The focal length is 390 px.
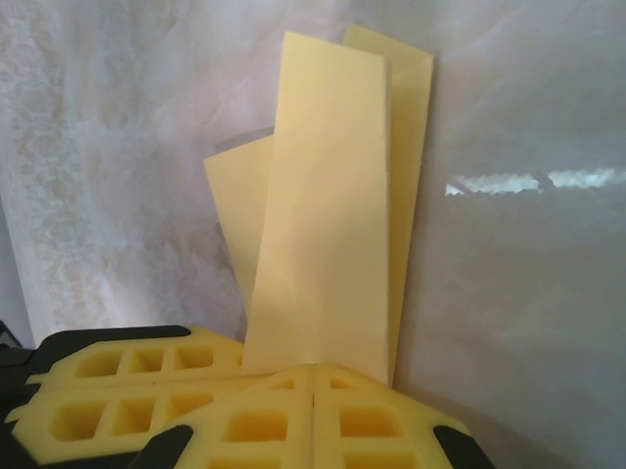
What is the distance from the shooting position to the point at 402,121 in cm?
7.0

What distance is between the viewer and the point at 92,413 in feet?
0.272

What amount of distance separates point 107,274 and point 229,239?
13.5 centimetres

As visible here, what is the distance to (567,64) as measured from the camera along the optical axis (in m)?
0.053

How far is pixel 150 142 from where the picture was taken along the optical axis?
0.482ft

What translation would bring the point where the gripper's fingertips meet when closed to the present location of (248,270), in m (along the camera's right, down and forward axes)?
(-0.019, -0.026, 0.018)

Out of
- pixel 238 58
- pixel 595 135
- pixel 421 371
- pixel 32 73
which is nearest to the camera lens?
pixel 595 135

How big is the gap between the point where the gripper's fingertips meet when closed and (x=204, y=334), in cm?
3.6

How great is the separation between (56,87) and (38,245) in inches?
7.33

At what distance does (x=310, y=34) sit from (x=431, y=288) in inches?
2.34

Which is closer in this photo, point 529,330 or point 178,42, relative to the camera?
point 529,330

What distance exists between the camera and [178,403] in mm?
86

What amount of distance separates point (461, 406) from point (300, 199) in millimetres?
52

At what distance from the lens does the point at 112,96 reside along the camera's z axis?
0.538 ft

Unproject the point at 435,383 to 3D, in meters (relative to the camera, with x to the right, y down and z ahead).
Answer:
(0.025, 0.029, 0.077)

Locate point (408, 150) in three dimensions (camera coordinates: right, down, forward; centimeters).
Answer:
(1.7, -1.6, 7.0)

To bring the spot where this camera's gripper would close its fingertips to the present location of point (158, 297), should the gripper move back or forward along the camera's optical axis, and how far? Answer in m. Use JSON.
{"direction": "forward", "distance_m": 0.076}

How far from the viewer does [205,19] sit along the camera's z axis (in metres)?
0.108

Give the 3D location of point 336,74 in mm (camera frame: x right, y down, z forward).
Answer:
(4, -31, 72)

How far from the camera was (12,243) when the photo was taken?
45.4 centimetres

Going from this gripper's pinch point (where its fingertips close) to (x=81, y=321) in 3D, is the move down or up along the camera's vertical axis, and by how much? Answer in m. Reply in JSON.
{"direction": "down", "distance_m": 0.026}

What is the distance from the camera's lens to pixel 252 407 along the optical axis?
70 mm

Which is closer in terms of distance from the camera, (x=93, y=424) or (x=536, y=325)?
(x=536, y=325)

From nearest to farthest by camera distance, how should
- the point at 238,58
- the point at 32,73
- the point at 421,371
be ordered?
1. the point at 421,371
2. the point at 238,58
3. the point at 32,73

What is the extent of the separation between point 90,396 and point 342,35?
0.094 m

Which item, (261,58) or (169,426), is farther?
(261,58)

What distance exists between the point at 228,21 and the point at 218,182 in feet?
0.142
